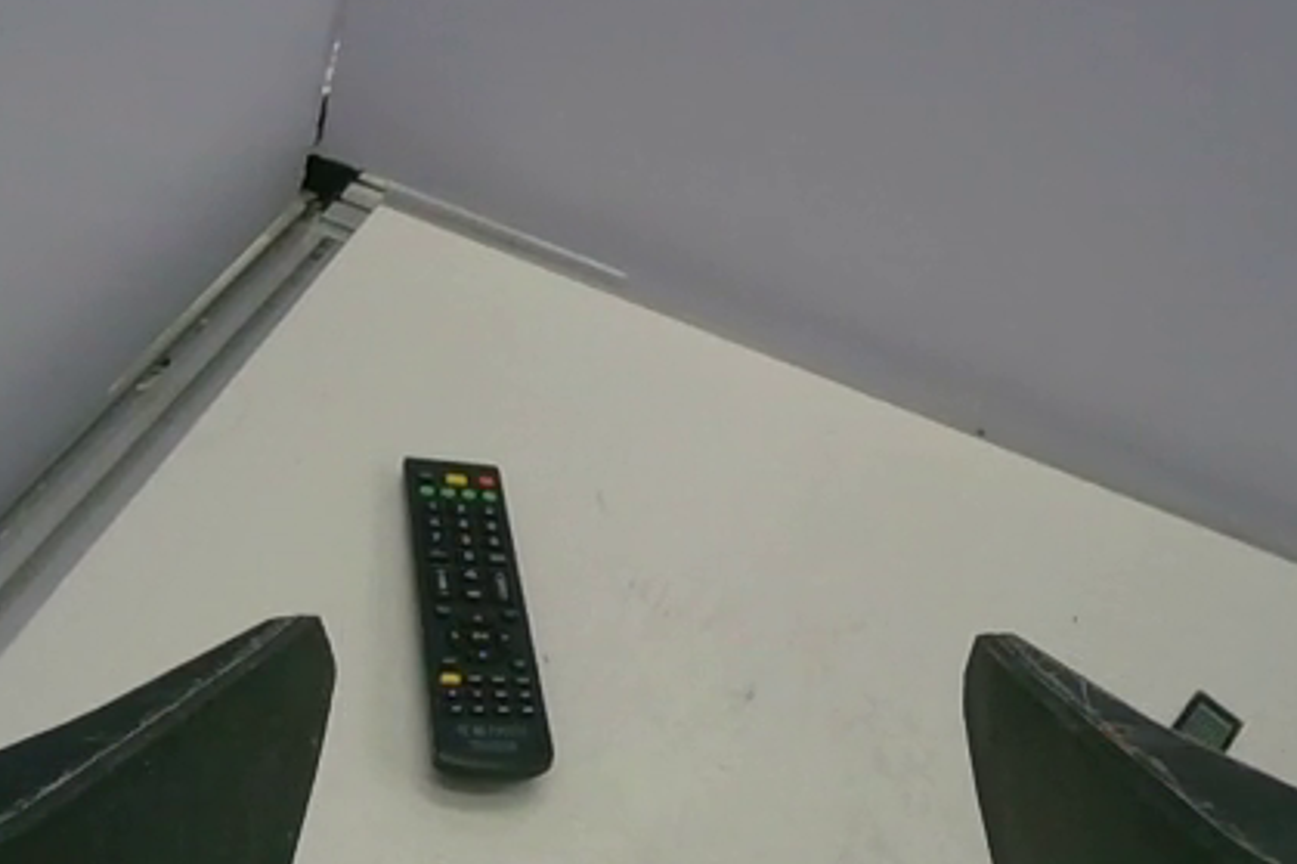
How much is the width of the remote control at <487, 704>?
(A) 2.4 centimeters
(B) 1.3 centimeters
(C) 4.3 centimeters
C
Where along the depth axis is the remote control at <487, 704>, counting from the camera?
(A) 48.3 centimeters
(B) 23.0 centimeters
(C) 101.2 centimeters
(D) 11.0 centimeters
A
